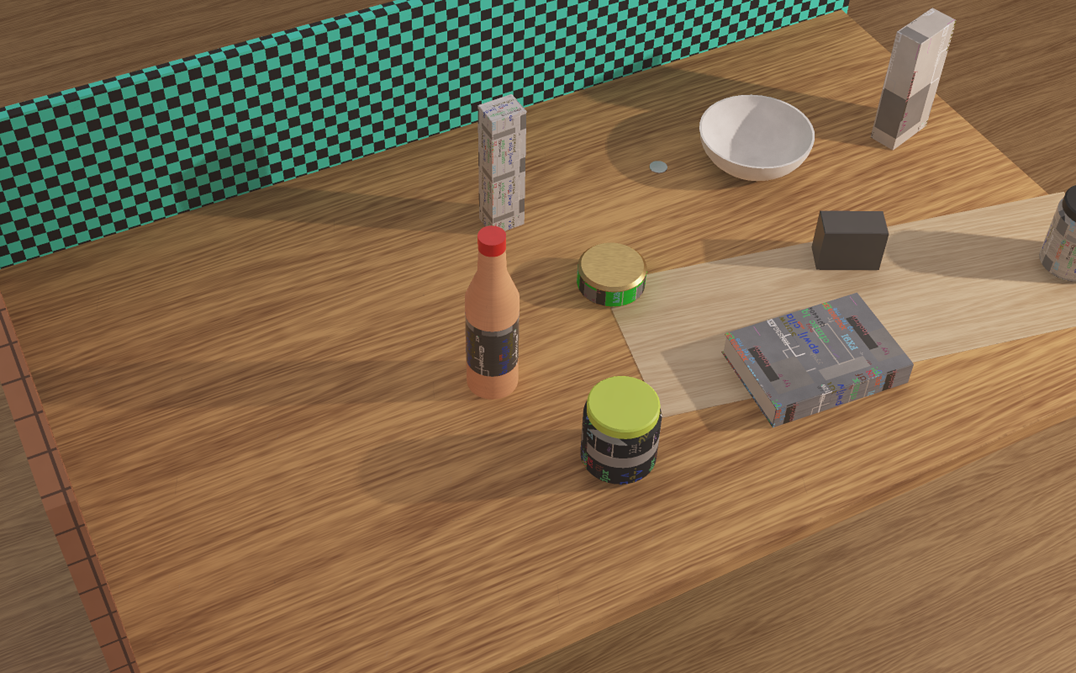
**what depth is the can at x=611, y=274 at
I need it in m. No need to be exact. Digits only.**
1.7

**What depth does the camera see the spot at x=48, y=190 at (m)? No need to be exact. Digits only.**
1.7

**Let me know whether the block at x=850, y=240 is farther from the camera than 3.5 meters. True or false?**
false

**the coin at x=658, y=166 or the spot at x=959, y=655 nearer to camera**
coin at x=658, y=166

